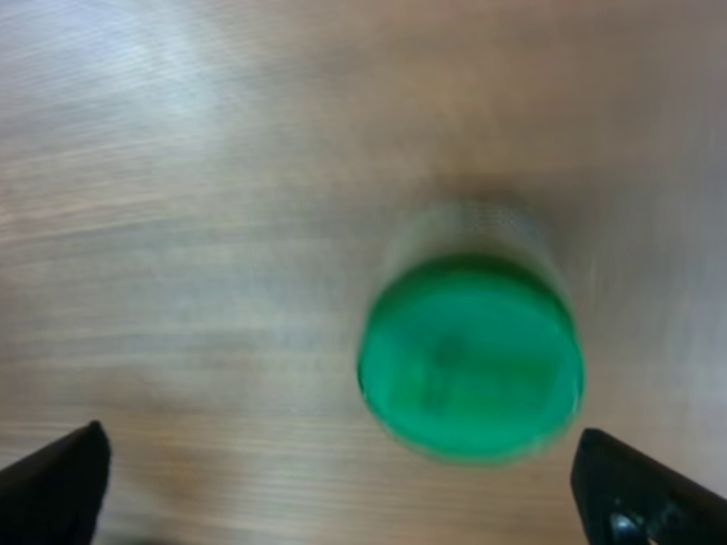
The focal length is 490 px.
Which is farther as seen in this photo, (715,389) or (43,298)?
(43,298)

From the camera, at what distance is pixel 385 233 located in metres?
0.222

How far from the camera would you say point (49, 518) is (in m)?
0.076

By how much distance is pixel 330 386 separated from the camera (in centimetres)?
26.7

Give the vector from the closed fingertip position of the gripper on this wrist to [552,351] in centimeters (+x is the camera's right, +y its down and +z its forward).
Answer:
(5.5, -1.3, 3.9)

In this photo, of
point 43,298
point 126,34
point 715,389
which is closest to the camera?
point 126,34

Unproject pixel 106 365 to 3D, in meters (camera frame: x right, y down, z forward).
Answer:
(-0.156, 0.057, 0.292)

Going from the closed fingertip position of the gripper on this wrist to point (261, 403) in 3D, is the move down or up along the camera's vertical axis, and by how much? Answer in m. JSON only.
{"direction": "down", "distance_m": 0.041}

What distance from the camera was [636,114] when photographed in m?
0.184

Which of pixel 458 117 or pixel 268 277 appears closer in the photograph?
pixel 458 117

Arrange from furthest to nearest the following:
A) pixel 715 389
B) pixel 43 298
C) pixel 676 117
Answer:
pixel 43 298, pixel 715 389, pixel 676 117

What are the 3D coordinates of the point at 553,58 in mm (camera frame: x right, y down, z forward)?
(69, -78, 181)

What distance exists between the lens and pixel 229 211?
0.231m

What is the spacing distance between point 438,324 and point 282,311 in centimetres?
12.9

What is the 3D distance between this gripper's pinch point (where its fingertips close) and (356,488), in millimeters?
226

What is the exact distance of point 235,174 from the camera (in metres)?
0.222

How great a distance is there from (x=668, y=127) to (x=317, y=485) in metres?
0.262

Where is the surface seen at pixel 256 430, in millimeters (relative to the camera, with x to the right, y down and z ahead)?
(-64, 95, 293)

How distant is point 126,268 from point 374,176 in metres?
0.144

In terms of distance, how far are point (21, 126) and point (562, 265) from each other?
26.2 cm

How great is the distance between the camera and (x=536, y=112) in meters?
0.190

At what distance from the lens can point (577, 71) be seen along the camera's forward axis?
0.181m

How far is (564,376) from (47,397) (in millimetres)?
324

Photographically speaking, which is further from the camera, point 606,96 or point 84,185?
point 84,185

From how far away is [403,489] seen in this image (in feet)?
0.959

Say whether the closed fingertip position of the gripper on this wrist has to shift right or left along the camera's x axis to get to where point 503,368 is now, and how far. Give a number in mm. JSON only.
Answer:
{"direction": "right", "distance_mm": 43}

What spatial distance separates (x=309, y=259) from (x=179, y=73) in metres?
0.100
